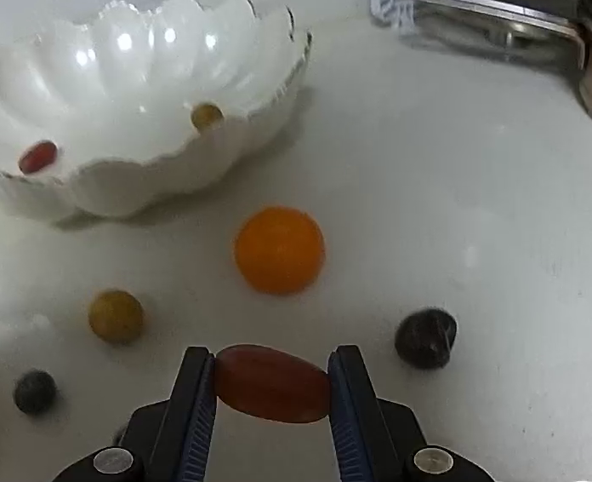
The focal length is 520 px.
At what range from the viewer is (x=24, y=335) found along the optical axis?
25.1 cm

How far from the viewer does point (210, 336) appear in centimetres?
24.9

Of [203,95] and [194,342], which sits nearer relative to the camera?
[194,342]

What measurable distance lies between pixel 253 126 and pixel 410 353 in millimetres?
149

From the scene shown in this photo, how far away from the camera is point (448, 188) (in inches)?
12.75

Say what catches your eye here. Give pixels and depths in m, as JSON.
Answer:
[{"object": "red oblong grape tomato", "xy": [271, 384], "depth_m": 0.118}]

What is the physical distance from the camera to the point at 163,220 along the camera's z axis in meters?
0.315

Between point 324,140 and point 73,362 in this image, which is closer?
point 73,362

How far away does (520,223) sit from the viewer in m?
0.295

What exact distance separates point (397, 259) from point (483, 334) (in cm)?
6.5

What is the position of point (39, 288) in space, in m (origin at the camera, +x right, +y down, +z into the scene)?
(-0.147, 0.028, 0.276)

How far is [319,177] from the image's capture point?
0.338m

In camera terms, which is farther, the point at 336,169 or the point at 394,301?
the point at 336,169

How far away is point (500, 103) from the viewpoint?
404 millimetres

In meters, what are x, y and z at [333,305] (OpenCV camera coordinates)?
(0.018, 0.032, 0.259)

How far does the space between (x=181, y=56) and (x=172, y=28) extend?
0.031m

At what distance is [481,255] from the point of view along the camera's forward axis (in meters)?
0.278

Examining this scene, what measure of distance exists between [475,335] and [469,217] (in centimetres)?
8.8
